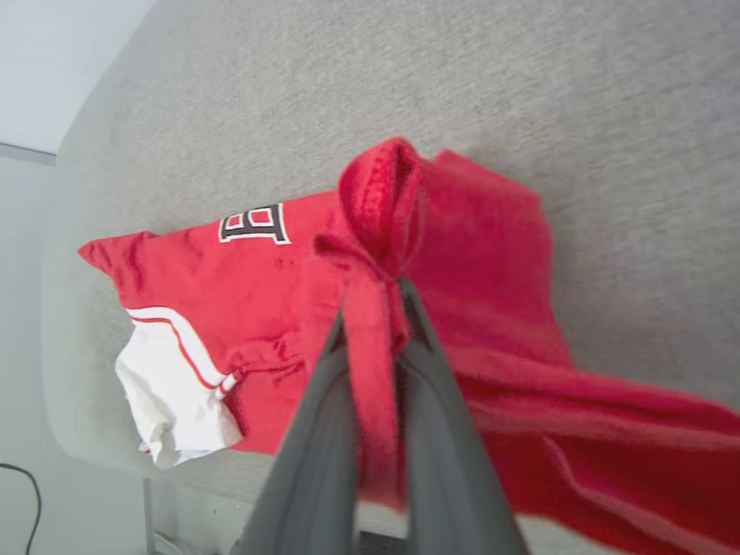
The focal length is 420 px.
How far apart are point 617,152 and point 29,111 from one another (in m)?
1.108

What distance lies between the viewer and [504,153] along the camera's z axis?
0.163 m

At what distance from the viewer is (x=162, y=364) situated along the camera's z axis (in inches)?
12.00

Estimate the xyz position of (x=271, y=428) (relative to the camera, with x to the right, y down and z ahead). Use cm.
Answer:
(-5.9, 9.0, 25.0)

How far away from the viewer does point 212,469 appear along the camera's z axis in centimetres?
30.5

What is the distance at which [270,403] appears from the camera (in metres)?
0.249

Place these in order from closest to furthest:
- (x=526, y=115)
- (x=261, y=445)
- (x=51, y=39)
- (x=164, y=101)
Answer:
(x=526, y=115) → (x=261, y=445) → (x=164, y=101) → (x=51, y=39)

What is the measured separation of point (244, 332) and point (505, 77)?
19.7 cm

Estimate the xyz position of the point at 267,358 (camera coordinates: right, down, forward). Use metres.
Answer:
(-0.059, 0.047, 0.240)

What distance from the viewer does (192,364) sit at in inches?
11.13

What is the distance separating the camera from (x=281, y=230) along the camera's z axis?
0.231 meters

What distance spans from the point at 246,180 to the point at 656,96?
0.217m

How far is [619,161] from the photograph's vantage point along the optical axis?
14.0 cm

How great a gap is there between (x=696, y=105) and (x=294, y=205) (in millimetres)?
178

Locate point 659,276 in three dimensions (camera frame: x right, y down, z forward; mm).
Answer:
(96, 0, 134)

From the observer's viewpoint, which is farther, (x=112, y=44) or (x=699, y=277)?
(x=112, y=44)

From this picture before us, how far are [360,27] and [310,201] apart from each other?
0.094 metres

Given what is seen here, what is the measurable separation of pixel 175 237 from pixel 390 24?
19.7 centimetres

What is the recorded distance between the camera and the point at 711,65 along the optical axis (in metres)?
0.124

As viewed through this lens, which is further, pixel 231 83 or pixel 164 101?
pixel 164 101

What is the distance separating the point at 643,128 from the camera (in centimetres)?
13.5

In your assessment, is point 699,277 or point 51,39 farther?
point 51,39

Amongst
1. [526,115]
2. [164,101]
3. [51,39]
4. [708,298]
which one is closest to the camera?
[708,298]
